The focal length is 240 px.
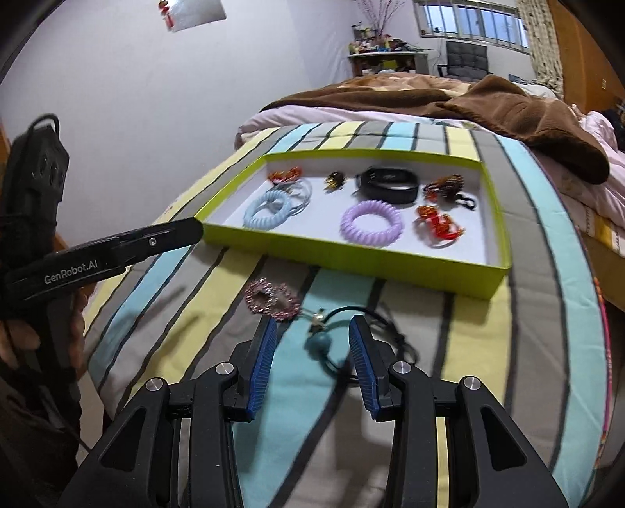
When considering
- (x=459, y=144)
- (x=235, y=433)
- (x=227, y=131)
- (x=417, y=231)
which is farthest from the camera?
(x=227, y=131)

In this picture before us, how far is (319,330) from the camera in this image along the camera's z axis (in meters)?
0.143

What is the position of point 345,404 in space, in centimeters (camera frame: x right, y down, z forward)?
(1.9, 7.8, 11.5)

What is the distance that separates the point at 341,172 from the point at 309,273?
0.133 meters

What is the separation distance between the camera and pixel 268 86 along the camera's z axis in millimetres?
1335

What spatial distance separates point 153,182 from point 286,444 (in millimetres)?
1367

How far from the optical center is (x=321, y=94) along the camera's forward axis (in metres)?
0.724

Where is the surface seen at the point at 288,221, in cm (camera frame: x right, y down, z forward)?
(-2.2, -4.1, 23.6)

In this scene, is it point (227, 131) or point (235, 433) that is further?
point (227, 131)

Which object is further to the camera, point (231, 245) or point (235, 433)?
point (231, 245)

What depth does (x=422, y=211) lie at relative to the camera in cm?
18.3

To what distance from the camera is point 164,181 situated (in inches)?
43.12

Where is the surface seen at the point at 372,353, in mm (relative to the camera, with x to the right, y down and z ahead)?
(23, 35, 85)

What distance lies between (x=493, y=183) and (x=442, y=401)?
26.7cm

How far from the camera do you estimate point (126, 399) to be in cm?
13.4

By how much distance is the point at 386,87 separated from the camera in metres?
0.713

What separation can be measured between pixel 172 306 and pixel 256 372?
16.3 cm

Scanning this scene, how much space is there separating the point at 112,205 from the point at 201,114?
710mm

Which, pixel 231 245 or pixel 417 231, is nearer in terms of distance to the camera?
pixel 417 231

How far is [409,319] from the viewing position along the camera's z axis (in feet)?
0.466

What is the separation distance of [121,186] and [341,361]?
133.6 cm

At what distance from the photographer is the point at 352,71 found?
190.0 cm

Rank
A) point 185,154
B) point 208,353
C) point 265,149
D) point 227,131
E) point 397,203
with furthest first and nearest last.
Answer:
1. point 227,131
2. point 185,154
3. point 265,149
4. point 397,203
5. point 208,353
